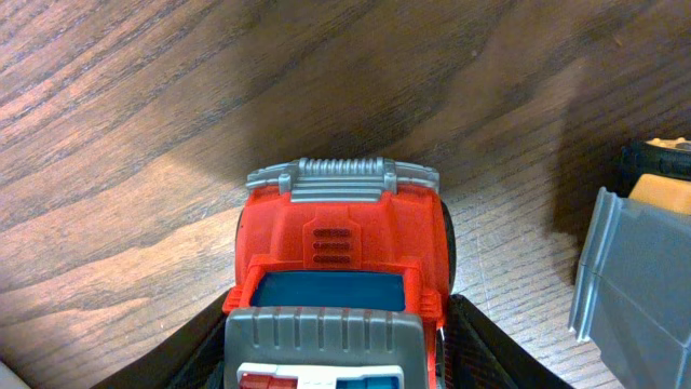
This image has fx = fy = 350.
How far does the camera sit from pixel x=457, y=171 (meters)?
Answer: About 0.120 meters.
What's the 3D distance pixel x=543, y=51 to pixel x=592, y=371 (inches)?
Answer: About 4.9 inches.
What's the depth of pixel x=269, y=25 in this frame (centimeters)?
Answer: About 11.1 centimeters.
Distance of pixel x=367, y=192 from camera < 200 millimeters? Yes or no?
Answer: Yes.
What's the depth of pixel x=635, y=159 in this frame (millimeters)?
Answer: About 100 millimeters.
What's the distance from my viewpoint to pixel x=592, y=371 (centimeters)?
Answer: About 13.9 centimeters.
